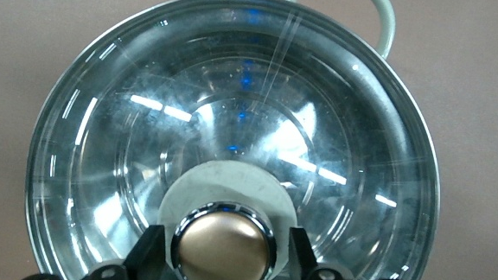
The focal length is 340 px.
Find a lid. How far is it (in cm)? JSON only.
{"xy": [255, 80], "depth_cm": 21.9}
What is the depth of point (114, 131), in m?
0.216
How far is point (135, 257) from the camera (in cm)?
12.7
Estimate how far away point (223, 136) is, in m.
0.232
